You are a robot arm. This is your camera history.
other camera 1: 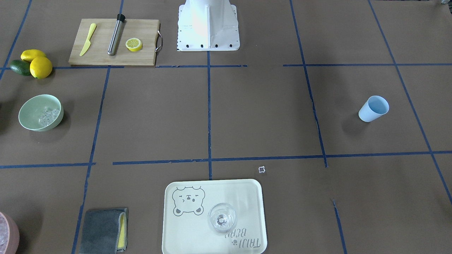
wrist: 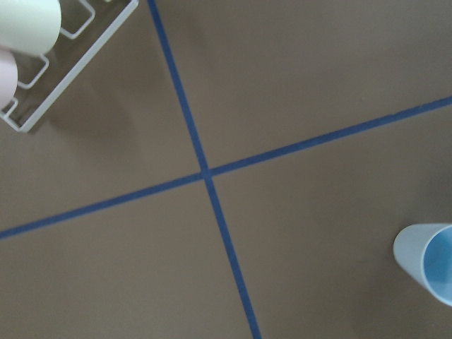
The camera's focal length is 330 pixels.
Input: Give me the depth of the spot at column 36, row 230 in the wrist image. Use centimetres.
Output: Approximately 41.0 cm.
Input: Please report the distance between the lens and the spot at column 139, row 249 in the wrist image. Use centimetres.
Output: 40.1 cm.
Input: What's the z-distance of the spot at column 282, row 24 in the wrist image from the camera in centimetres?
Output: I'd estimate 40.1 cm.
